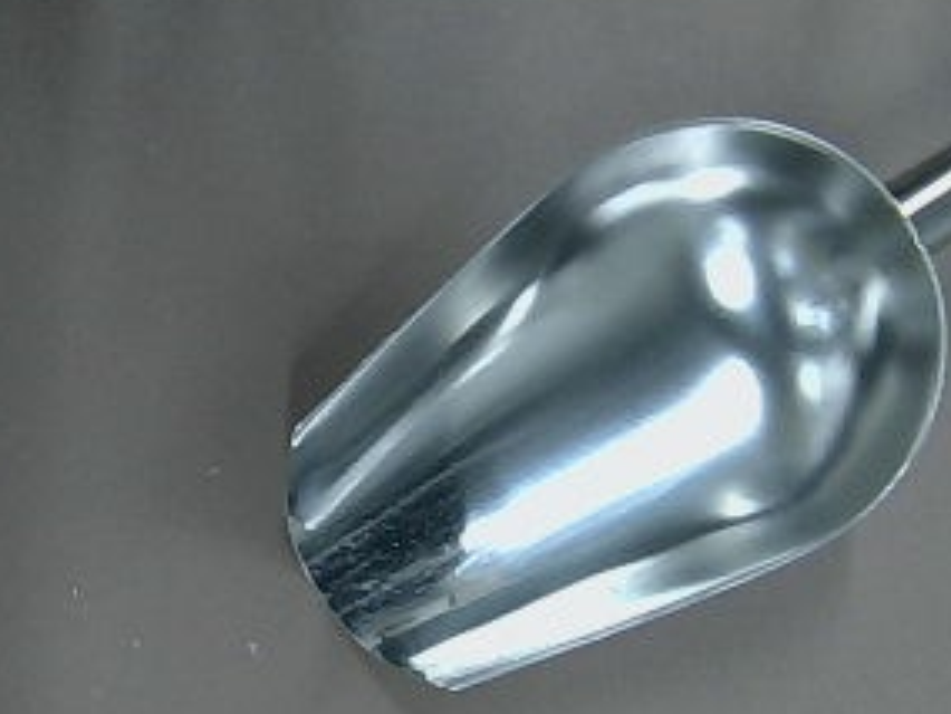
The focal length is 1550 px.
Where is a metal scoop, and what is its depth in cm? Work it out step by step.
Pixel: (674, 377)
Opposite edges: (687, 124), (922, 438)
Apparent span = sqrt((922 - 687)**2 + (438 - 124)**2) = 392 px
Physical span ~ 8.4 cm
Depth = focal length * physical span / apparent span = 1550 * 8.4 / 392 = 33.2 cm
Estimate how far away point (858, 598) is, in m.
0.37
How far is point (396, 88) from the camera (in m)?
0.37
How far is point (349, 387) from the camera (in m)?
0.34
